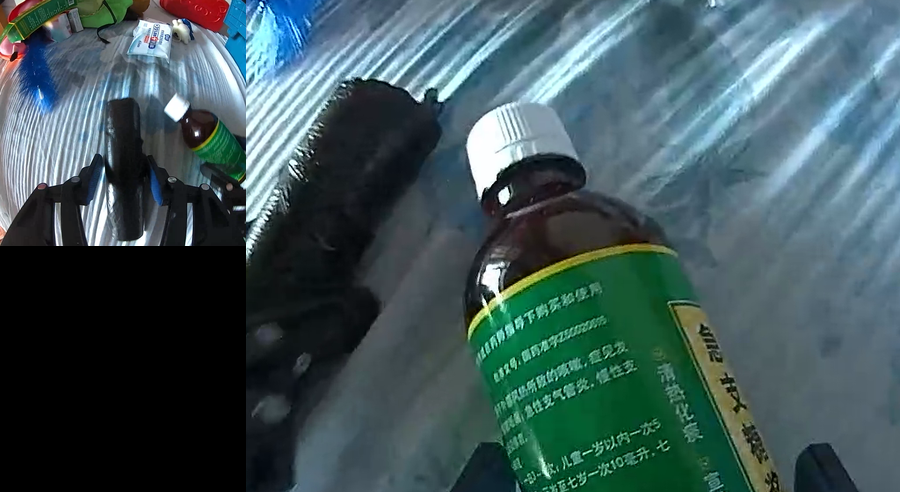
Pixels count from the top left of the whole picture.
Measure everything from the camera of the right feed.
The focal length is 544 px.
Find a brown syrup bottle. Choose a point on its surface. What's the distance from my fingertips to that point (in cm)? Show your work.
Where the fingertips would meet: at (659, 458), depth: about 12.9 cm
Brown syrup bottle: at (639, 440), depth: about 9.1 cm
Forward = object depth - fingertip depth = 9.1 - 12.9 = -3.8 cm
Right of the fingertips: about -0.4 cm
Down from the fingertips: about -1.4 cm
Straight-line distance = sqrt(forward^2 + right^2 + down^2) = sqrt((-3.8)^2 + (-0.4)^2 + (-1.4)^2) = 4.1 cm
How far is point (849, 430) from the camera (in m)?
0.14
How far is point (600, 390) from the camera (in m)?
0.09
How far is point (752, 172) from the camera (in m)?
0.16
